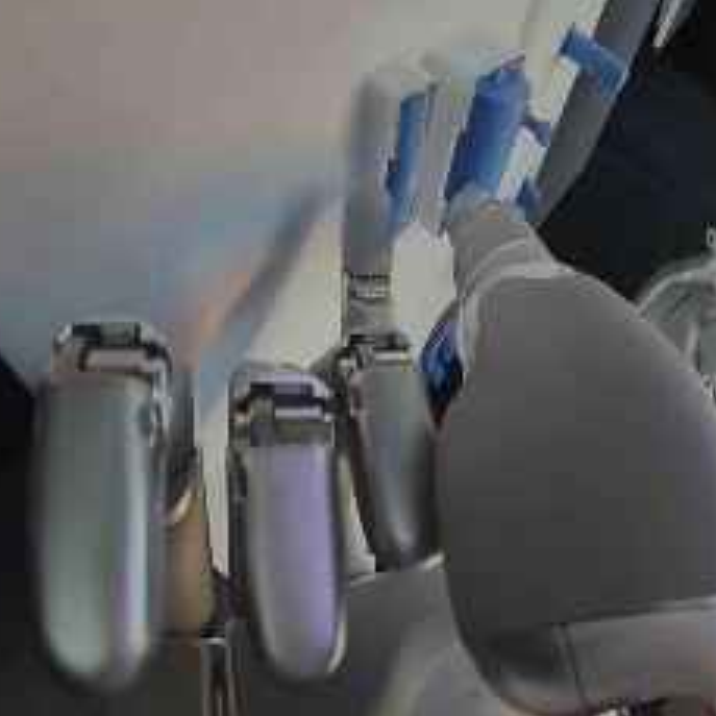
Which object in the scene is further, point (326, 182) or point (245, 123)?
point (326, 182)

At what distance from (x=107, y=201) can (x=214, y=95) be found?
0.094 ft

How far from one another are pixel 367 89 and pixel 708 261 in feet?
1.140

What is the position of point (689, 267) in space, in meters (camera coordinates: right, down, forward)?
(0.300, -0.064, 0.300)

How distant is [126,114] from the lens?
0.070 m

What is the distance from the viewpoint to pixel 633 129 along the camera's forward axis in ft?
4.468

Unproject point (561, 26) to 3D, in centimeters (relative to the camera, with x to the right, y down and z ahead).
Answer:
(11.0, -15.1, 18.8)

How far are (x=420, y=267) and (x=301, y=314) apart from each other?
0.326 feet

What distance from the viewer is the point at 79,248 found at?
77mm

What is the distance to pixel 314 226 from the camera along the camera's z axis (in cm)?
13.8

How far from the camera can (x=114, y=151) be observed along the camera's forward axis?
0.072m

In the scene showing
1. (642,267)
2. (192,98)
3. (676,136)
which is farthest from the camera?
(676,136)

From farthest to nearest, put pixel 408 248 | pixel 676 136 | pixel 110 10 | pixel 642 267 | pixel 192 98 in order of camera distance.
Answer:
pixel 676 136 > pixel 642 267 > pixel 408 248 > pixel 192 98 > pixel 110 10

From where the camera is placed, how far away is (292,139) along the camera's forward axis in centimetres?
10.8

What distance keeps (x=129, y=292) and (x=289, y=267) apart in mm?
58

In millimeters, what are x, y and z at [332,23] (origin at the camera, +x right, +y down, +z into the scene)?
(-9, -67, 94)

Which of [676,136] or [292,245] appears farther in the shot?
[676,136]

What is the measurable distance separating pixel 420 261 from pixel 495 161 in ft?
0.288

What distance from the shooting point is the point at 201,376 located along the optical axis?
0.441ft

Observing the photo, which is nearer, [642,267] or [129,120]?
[129,120]

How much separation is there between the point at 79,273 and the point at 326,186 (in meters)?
0.077

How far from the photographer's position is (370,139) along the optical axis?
0.130 metres

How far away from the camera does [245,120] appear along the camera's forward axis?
0.093 meters
